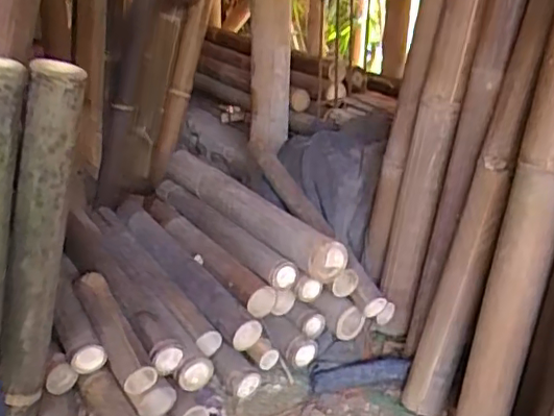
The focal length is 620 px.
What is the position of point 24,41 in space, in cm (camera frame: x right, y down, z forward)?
(-35.3, -23.3, 86.3)

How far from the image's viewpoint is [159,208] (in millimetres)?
1493

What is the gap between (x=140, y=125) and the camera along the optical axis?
6.885 feet

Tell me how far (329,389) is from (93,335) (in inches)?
17.20

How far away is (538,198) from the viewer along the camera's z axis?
0.883 m

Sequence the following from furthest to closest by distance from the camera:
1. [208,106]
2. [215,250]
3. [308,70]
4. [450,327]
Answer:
[208,106] → [308,70] → [215,250] → [450,327]

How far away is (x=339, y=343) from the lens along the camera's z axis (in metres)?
1.227

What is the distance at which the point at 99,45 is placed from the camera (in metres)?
2.361

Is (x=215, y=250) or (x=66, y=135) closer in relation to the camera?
(x=66, y=135)

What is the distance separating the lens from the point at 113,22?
227.5 cm

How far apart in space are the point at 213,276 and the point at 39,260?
42.1cm

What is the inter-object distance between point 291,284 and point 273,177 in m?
0.373

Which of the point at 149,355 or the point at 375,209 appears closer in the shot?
the point at 149,355

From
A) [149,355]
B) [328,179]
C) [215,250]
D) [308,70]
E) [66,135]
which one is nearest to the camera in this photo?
[66,135]

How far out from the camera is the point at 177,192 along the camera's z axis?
145.5cm

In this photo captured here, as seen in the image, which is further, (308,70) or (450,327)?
(308,70)

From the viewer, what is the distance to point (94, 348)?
1.005m

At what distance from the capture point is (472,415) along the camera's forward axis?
99.3 centimetres

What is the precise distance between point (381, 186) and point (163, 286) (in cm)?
49.9

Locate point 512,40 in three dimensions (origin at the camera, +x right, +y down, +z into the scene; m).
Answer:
(0.378, -0.269, 1.015)

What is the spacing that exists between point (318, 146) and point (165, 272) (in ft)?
1.505

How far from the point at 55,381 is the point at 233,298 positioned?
1.119 feet

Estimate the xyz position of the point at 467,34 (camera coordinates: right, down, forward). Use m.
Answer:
(0.345, -0.313, 1.141)
